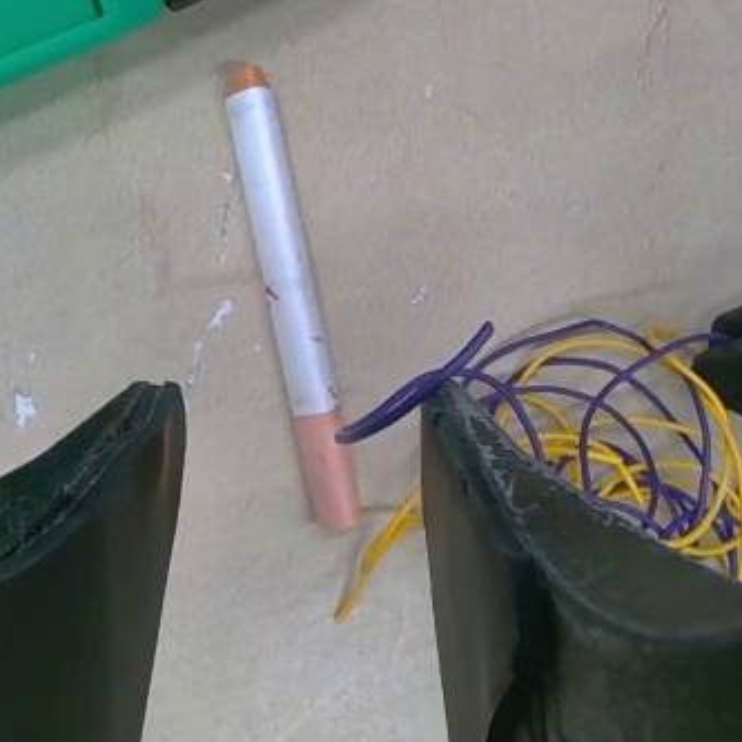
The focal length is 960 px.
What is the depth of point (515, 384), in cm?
27.3
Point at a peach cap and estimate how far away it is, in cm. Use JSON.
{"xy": [326, 471], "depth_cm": 25.1}
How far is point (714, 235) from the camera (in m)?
0.297
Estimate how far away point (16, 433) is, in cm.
23.6
